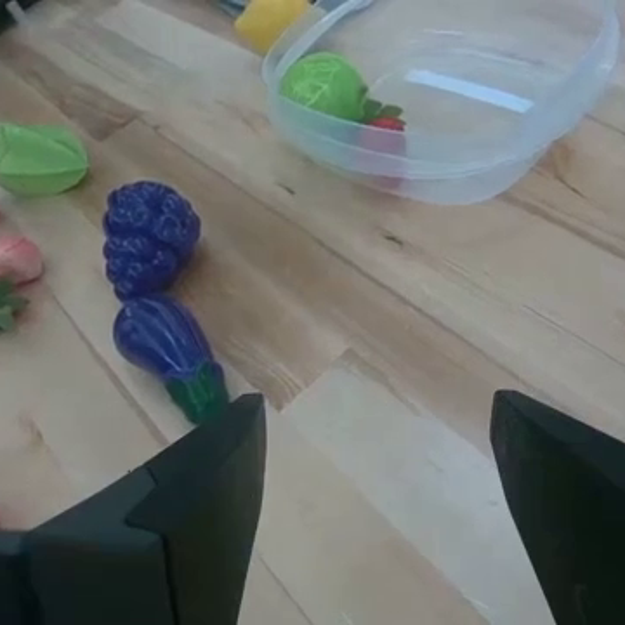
1. left or right: which way should the purple eggplant near (157,330) move to be centred horizontally in the shot?
Right
2. Can you tell me whether moving the gripper 7 cm forward would bring its fingertips beyond the purple eggplant near (157,330)? Yes or no?
No
